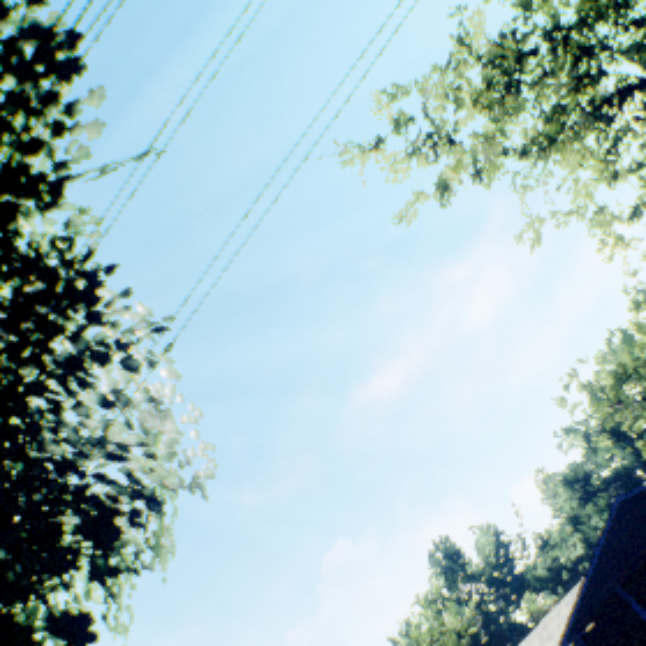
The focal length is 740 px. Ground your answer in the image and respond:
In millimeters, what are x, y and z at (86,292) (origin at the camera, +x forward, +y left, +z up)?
(10313, 2918, 260)

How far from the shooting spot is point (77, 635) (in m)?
12.6

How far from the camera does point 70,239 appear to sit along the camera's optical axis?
12.8 metres

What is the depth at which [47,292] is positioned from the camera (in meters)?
10.7

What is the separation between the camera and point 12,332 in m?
11.5

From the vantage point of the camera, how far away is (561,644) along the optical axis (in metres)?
24.8

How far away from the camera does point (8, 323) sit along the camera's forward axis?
1120 cm

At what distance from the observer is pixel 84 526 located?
13056 mm

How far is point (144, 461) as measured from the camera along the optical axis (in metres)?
17.9

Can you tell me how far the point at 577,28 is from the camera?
896 inches
